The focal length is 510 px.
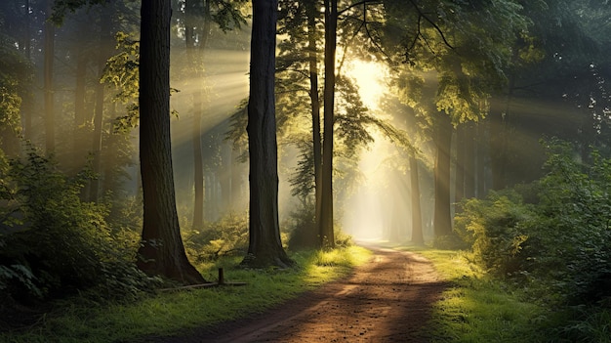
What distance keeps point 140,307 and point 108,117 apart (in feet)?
91.0

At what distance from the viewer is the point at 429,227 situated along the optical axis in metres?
59.5

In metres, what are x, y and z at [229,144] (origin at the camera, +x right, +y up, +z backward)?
(-6.85, 2.48, -46.31)

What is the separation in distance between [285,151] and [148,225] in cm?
3099

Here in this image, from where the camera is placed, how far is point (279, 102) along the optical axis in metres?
23.9

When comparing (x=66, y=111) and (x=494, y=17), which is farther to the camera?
(x=66, y=111)

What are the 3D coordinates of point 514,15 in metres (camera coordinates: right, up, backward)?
(6.45, 4.81, -15.76)

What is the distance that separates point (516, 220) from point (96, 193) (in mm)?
20486

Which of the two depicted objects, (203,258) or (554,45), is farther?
(554,45)

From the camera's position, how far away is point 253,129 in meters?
15.2

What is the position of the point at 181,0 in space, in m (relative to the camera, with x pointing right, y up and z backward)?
(-7.23, 9.92, -29.69)

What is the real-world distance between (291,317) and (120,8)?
25.3 meters

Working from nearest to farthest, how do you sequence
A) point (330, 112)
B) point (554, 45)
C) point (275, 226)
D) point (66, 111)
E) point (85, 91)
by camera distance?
1. point (275, 226)
2. point (330, 112)
3. point (554, 45)
4. point (85, 91)
5. point (66, 111)

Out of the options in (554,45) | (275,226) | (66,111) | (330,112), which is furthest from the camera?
(66,111)

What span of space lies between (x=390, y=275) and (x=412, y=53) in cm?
801

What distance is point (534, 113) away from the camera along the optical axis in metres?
30.2

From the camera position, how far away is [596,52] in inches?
1058

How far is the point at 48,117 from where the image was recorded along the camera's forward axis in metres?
26.1

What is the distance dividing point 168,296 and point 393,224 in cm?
5281

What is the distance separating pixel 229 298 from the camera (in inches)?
392

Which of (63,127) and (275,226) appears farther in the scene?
(63,127)

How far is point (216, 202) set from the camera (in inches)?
2056

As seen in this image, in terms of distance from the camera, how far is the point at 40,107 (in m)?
34.0
